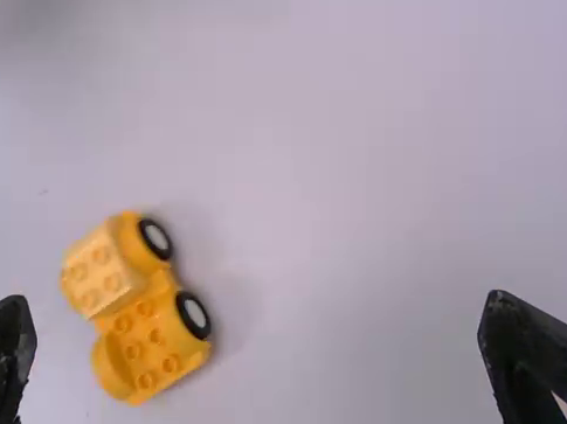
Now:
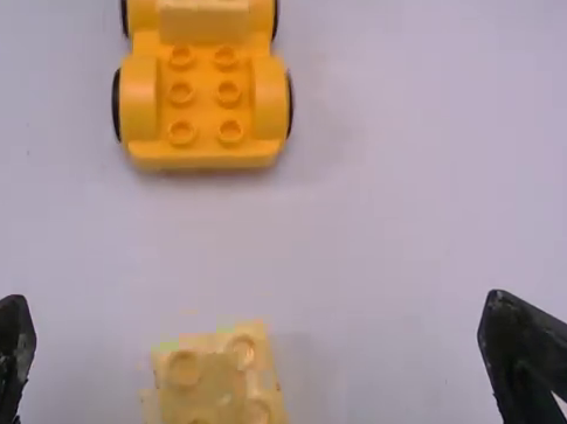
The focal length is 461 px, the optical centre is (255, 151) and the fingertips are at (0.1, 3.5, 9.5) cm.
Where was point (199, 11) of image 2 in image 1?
[108, 303]
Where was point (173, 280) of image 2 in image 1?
out of view
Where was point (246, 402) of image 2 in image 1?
out of view
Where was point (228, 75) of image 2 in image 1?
[151, 320]
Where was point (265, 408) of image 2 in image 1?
out of view
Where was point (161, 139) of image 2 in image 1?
[138, 389]
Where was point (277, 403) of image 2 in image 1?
out of view
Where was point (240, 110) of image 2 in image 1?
[167, 345]
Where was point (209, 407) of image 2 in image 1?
out of view
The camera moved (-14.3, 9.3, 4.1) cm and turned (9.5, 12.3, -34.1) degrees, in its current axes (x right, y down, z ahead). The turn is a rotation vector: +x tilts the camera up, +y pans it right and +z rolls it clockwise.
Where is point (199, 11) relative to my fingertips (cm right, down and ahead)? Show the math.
Same point in image 1: (108, 303)
Lens distortion: small
With the camera's turn undone = (108, 303) rotated by (-9.5, -12.3, 34.1) degrees = (-117, 249)
Disparity in x = -117 - 199 = -316 px
Pixels from centre = -117 - 255 = -372 px
Depth = (focal length * move right - pixels from centre * move ahead) / disparity = (461 * (-14.3) - (-372) * 4.1) / (-316) = (-6592.3 - (-1525.2)) / (-316) = -5067.1 / (-316) = 16.0 cm
Right of the camera = (x - centre x) * depth / focal length = (199 - 255) * 16.0 / 461 = -1.9 cm
Down from the camera = (y - centre y) * depth / focal length = (11 - 151) * 16.0 / 461 = -4.9 cm
From the fingertips = (right, down, depth) - fingertips = (-1.9, -4.9, 16.0) - (0.1, 3.5, 9.5) = (-2.0, -8.4, 6.5) cm
Between the fingers? no
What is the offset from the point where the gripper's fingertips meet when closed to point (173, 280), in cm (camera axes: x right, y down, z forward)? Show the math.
Same point in image 1: out of view, so can't triangulate
Estimated depth ≈ 15.1 cm
Right of the camera = (x - centre x) * depth / focal length = (173 - 255) * 15.1 / 461 = -2.7 cm
Down from the camera = (y - centre y) * depth / focal length = (280 - 151) * 15.1 / 461 = 4.2 cm
From the fingertips = (right, down, depth) - fingertips = (-2.7, 4.2, 15.1) - (0.1, 3.5, 9.5) = (-2.8, 0.7, 5.6) cm
Between the fingers? no
